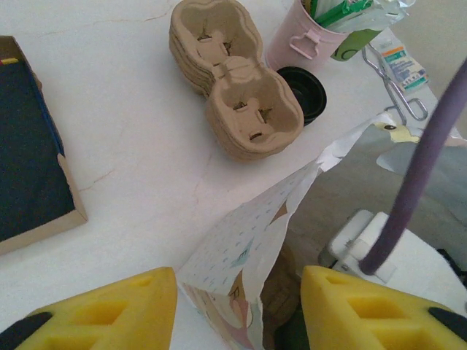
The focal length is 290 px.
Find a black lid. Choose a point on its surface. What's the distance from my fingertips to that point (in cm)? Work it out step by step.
Where the fingertips would meet: pixel (238, 281), depth ≈ 9.4 cm
Black lid: pixel (309, 91), depth ≈ 44.1 cm
Ahead = object depth − fingertip depth = 44.1 − 9.4 = 34.7 cm
Right of the fingertips ≈ 11.4 cm
Down from the fingertips ≈ -16.3 cm
Straight-line distance = √(ahead² + right² + down²) = √(34.7² + 11.4² + (-16.3)²) = 40.0 cm
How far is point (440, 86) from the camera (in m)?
0.637
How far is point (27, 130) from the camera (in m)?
0.311
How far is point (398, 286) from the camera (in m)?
0.130
